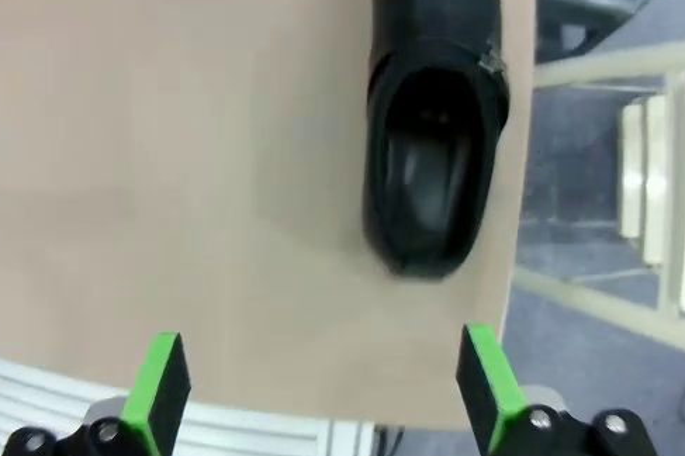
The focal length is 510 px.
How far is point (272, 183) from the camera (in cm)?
35.2
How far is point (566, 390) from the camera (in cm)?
124.9
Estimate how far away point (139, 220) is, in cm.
36.2
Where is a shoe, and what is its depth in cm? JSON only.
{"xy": [432, 220], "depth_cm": 29.4}
